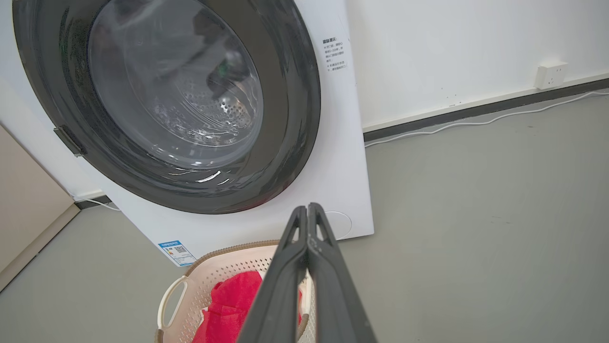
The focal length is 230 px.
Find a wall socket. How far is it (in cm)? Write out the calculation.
Position in the image: (549, 75)
Endpoints: (547, 88), (553, 61)
Apparent size = √((553 - 547)² + (88 - 61)²) = 28 px
True size ≈ 11.9 cm
Distance = focal length × true size / apparent size = 230 × 11.9 / 28 = 97.8 cm
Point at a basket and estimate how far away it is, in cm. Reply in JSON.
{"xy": [223, 267], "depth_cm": 63.1}
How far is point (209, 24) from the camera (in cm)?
38.5
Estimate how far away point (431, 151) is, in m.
1.037
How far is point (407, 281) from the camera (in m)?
0.593
